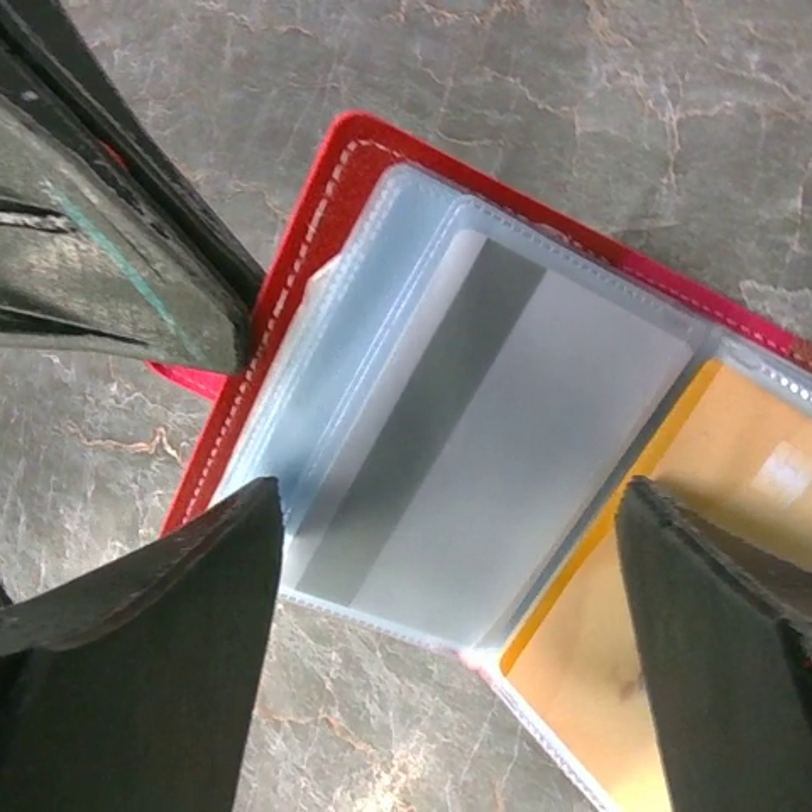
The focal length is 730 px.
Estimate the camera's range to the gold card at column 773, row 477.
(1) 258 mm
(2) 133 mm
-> 2
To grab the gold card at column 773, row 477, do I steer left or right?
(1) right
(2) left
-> 1
